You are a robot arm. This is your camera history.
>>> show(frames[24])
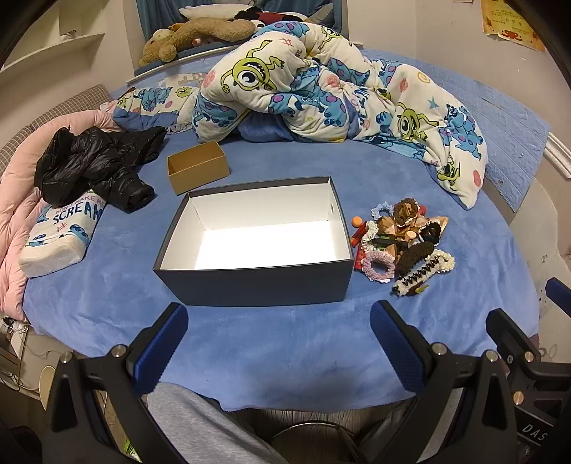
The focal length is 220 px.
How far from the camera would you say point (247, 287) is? 13 inches.
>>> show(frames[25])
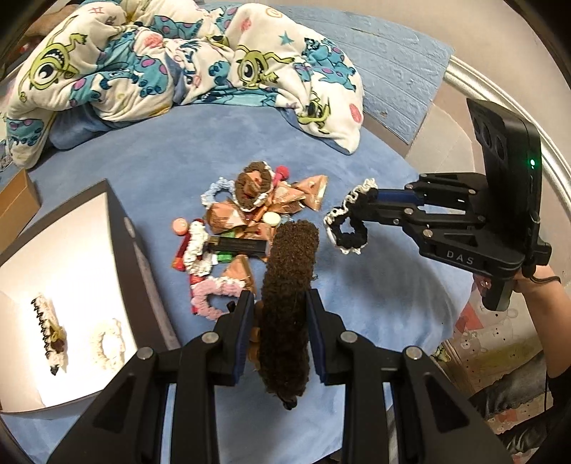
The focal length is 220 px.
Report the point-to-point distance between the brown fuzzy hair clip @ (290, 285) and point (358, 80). 29 inches.
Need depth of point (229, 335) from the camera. 3 inches.
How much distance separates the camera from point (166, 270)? 10 inches.
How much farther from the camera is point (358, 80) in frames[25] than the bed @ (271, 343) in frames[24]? 9 inches.
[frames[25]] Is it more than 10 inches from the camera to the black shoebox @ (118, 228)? Nope.
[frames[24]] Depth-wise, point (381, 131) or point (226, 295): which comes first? Point (226, 295).
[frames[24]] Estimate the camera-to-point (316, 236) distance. 19 inches.
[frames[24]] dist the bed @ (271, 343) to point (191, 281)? 6 inches.
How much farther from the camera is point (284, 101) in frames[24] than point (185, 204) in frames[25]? 13 inches.
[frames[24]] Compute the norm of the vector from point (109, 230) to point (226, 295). 22 inches.
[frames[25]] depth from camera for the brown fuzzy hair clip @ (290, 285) 5 inches.
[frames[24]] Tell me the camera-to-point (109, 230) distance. 23 inches.
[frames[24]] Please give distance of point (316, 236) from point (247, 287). 8 inches.
